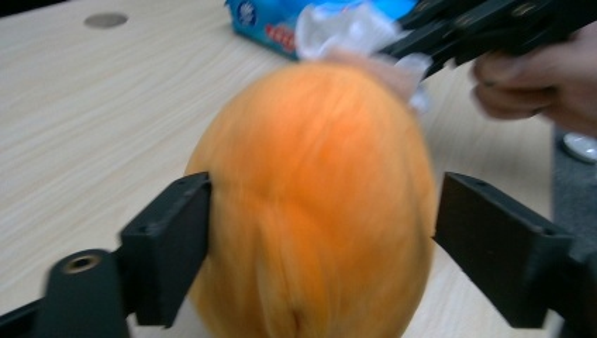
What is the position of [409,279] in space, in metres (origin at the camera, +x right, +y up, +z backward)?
(0.033, -0.033, -0.090)

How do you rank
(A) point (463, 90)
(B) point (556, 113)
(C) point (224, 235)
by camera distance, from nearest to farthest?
(C) point (224, 235) → (B) point (556, 113) → (A) point (463, 90)

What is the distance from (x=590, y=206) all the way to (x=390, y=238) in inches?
56.00

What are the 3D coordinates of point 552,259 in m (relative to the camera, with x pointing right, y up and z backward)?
(0.055, -0.020, -0.065)

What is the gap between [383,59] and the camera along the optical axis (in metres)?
0.141

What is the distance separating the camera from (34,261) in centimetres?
17.2

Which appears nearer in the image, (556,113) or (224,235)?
(224,235)

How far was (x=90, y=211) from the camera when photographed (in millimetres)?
196

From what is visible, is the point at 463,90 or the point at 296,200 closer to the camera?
the point at 296,200

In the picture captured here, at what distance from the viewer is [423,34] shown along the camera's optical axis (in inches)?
5.64

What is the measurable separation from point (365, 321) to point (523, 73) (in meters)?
0.161

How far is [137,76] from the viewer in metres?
0.304

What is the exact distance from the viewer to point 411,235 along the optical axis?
9.0 cm

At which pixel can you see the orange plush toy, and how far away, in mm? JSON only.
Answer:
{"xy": [317, 204], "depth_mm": 81}

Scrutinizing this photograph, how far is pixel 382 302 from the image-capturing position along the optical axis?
0.285 feet

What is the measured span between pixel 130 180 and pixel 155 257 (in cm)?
17.9

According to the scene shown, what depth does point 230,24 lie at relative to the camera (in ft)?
1.327

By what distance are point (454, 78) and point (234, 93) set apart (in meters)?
0.255
